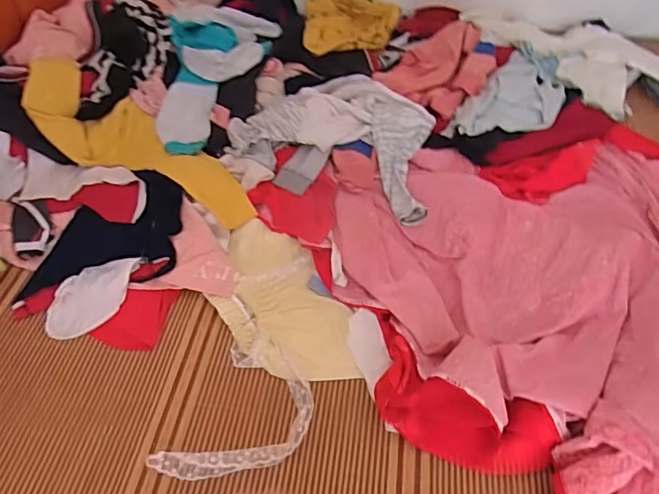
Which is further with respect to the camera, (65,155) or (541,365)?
(65,155)

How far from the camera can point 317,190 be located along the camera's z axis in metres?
1.11

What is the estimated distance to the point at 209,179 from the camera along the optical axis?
43.31 inches

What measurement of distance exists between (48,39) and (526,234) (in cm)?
123.4

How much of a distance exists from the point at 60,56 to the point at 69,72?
0.07 meters

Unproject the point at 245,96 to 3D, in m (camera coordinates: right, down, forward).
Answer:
(-0.201, -0.362, 1.249)

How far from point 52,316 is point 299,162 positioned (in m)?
0.58

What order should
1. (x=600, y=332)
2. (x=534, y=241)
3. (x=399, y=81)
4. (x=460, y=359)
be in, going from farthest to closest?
(x=399, y=81) > (x=534, y=241) > (x=600, y=332) > (x=460, y=359)

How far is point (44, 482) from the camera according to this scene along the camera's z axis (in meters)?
0.79

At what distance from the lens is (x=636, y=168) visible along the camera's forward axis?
4.170 ft

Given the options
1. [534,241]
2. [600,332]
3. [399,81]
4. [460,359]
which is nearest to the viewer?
[460,359]

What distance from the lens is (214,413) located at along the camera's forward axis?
0.85 metres

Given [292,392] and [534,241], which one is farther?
[534,241]

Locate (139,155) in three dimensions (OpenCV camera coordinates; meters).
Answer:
(-0.420, -0.202, 1.152)

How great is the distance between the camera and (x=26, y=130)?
3.782ft

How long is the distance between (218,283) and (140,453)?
32.5 cm

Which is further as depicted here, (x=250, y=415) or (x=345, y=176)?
(x=345, y=176)

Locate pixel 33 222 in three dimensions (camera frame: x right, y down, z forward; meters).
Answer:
(-0.604, -0.051, 1.062)

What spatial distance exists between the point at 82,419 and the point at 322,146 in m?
0.71

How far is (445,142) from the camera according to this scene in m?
1.24

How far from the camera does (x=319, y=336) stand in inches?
36.57

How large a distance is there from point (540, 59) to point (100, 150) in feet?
3.70

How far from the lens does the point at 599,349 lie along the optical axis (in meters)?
0.89
